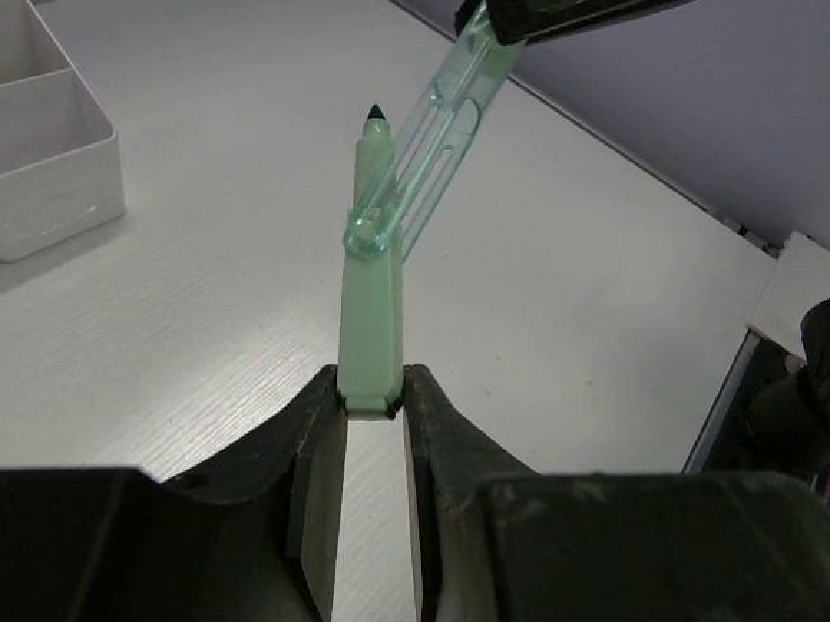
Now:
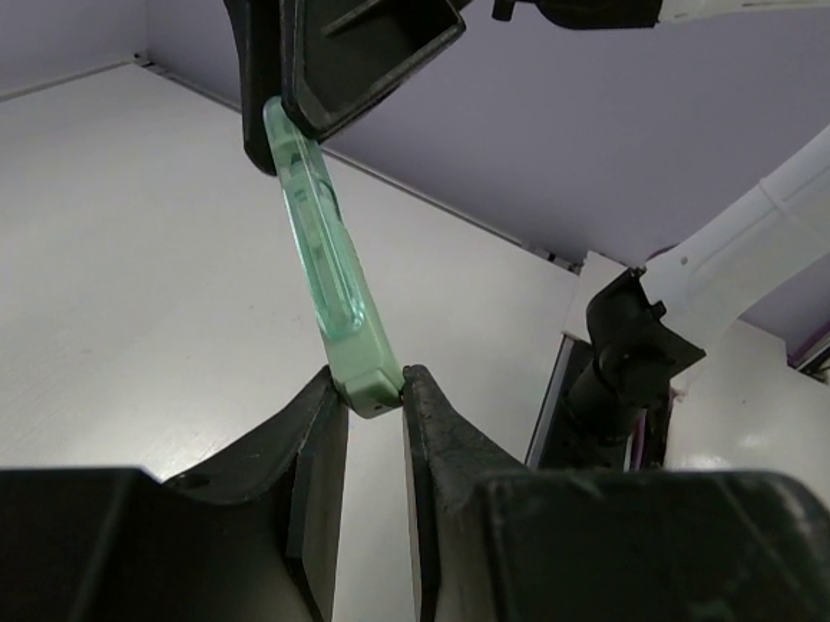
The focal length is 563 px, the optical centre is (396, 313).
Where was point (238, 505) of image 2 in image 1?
on the gripper
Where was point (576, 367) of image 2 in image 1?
[760, 373]
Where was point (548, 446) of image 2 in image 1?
[711, 462]
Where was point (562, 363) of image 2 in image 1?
[741, 364]
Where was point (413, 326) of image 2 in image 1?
[573, 287]
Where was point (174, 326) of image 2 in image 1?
[313, 243]
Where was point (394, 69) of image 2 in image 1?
moved
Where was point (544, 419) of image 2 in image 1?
[713, 426]
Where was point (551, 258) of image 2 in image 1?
[742, 232]
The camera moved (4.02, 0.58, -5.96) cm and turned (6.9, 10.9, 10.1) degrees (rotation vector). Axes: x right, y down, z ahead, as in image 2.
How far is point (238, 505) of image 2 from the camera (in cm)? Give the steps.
Same point in image 1: it moves with the camera, so can't triangulate
Estimated depth ≈ 4.3 cm
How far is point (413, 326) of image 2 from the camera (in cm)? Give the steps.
Same point in image 1: (573, 287)
Lens distortion: small
Corrected for the turn = (573, 287) rotated by (-6.9, -10.9, -10.1) degrees = (460, 334)
Parallax in x = 460 - 413 = 47 px
Pixels from centre = 460 - 396 = 64 px
Depth = (focal length * move right - pixels from centre * move ahead) / parallax = (563 * 4.02 - 64 * (-5.96)) / 47 = (2263.26 - (-381.44)) / 47 = 2644.7 / 47 = 56.3 cm
